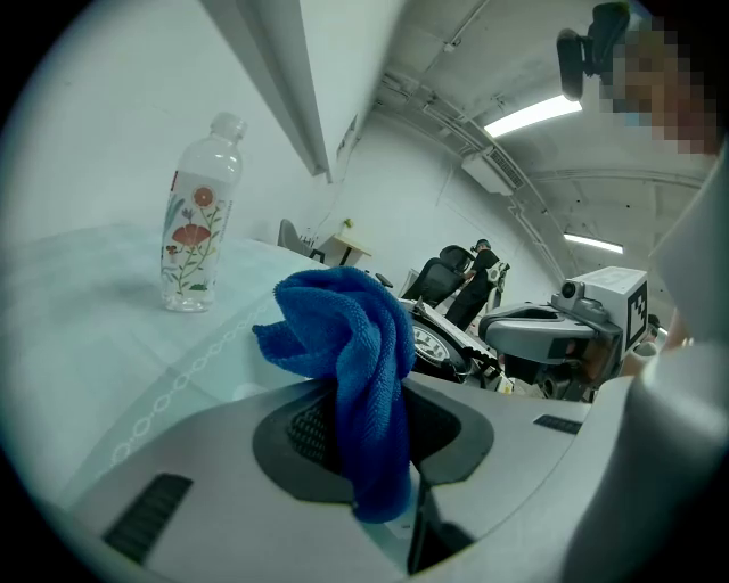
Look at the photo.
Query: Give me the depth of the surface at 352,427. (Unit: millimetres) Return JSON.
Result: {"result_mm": 83}
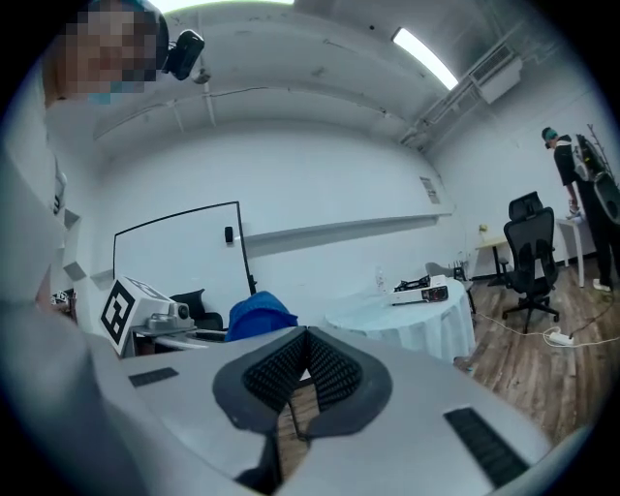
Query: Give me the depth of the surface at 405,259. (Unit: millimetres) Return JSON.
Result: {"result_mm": 1752}
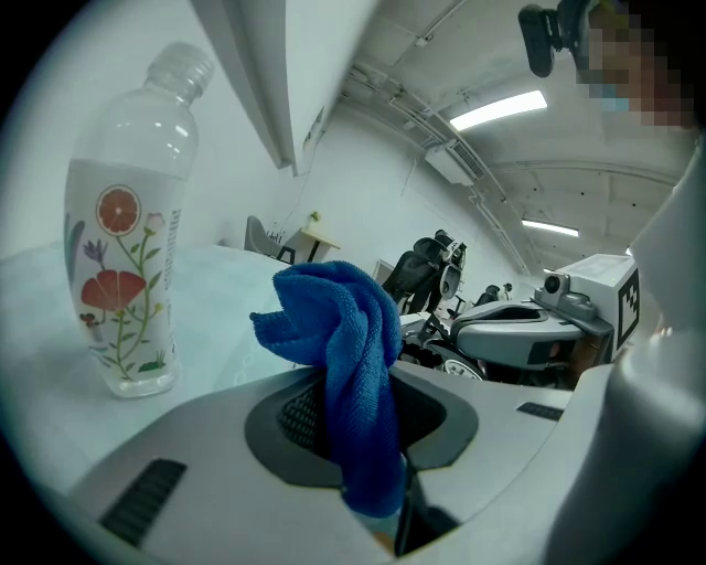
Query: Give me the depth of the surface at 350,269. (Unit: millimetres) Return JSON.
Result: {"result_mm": 99}
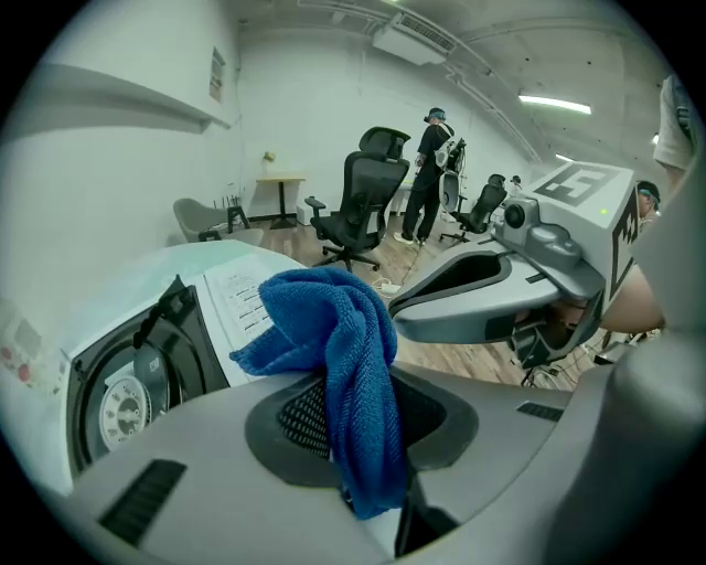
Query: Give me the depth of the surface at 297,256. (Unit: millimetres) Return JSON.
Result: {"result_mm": 1734}
